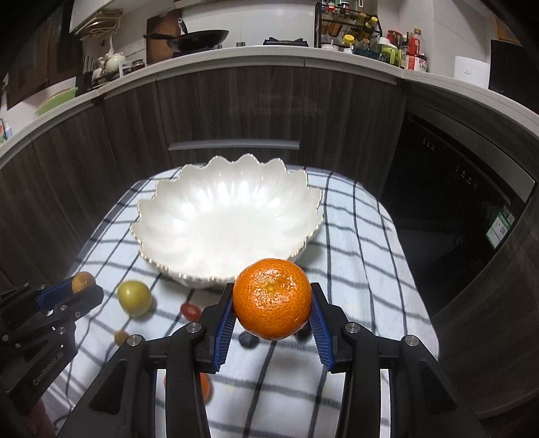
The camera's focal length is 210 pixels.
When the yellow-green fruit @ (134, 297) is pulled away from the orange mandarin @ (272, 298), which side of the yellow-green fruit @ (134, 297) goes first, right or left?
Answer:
left
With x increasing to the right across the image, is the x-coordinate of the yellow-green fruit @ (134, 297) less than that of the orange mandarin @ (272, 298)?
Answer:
yes
